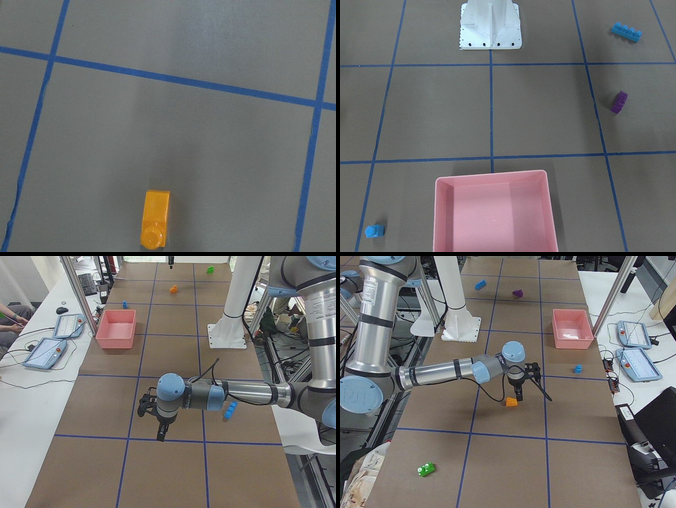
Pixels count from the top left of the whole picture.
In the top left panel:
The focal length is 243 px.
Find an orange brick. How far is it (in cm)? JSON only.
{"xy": [155, 218], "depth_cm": 31.2}
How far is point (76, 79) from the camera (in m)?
0.372
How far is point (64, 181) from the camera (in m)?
0.358
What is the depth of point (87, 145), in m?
0.361
